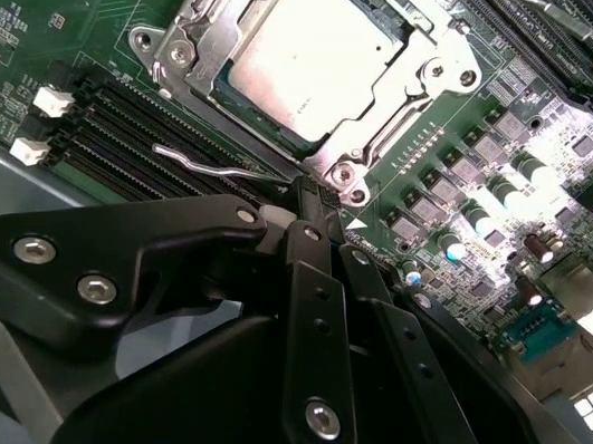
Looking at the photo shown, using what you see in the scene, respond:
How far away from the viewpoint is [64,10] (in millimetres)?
138

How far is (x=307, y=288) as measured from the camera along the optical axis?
0.094m

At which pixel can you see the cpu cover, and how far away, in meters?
[395, 100], 0.150 meters

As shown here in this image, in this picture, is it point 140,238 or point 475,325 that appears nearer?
point 140,238

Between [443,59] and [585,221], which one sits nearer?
[443,59]

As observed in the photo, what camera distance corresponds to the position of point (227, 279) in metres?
0.110

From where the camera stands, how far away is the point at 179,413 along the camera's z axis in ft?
0.207

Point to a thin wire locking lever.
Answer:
(209, 170)

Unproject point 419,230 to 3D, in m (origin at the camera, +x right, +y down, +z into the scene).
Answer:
(0.050, 0.003, 0.182)

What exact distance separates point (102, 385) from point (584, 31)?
16.9 centimetres

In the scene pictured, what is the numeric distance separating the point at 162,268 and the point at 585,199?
16.4 centimetres

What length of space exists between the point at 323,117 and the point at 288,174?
0.027 metres

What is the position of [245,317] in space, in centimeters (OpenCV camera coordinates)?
(-1.1, 2.0, 9.0)

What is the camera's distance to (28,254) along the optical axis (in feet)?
0.231

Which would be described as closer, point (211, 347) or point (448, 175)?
point (211, 347)

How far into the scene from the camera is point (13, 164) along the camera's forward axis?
15.6 centimetres

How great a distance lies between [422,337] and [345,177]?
8.1 centimetres

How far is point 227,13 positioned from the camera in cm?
13.4

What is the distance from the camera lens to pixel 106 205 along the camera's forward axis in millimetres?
89
